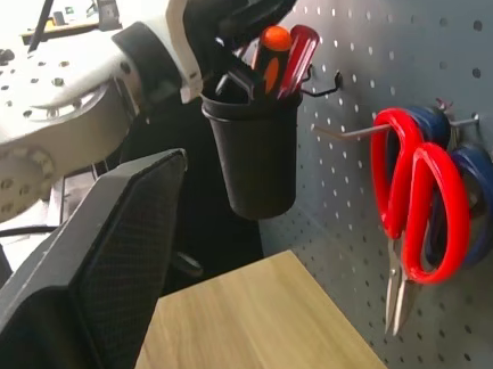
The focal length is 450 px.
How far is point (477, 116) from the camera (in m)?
0.225
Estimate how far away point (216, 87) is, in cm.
34.2
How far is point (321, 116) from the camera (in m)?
0.399
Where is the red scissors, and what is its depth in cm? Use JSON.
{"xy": [425, 164], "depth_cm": 21.0}
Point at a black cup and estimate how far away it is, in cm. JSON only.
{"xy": [255, 134], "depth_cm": 33.4}
